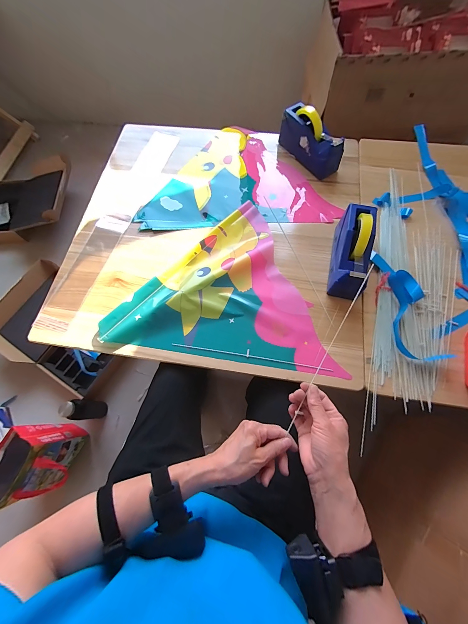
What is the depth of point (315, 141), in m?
0.694
